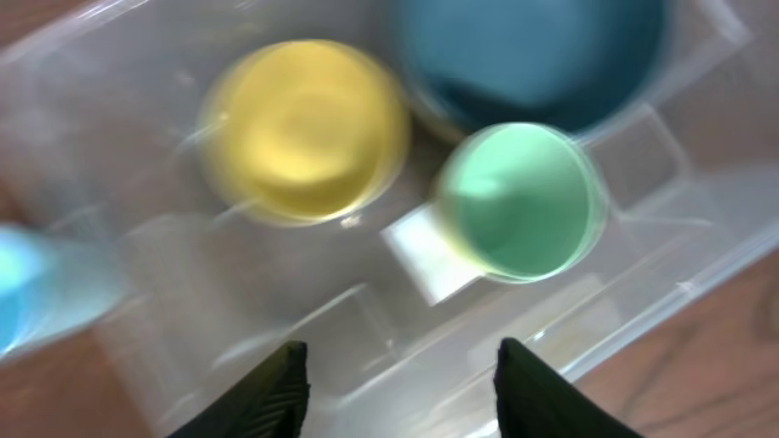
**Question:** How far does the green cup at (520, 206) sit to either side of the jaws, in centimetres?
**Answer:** Best guess: 8.5 centimetres right.

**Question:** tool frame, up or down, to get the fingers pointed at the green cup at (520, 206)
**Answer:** Move the gripper down.

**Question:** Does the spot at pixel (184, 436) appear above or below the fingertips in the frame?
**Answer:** The spot at pixel (184, 436) appears below the fingertips in the frame.

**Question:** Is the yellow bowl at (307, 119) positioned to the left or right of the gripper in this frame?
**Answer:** Looks like left.

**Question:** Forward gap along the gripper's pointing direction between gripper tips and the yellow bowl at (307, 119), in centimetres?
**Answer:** That'd be 22.8 centimetres.

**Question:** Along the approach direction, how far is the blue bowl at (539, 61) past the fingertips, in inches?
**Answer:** Approx. 9.5 inches.

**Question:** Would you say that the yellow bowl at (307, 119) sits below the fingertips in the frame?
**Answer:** No.

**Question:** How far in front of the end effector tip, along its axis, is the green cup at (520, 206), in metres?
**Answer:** Looks like 0.167 metres.

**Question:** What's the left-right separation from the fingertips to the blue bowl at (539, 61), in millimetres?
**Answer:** Approximately 109 millimetres right.

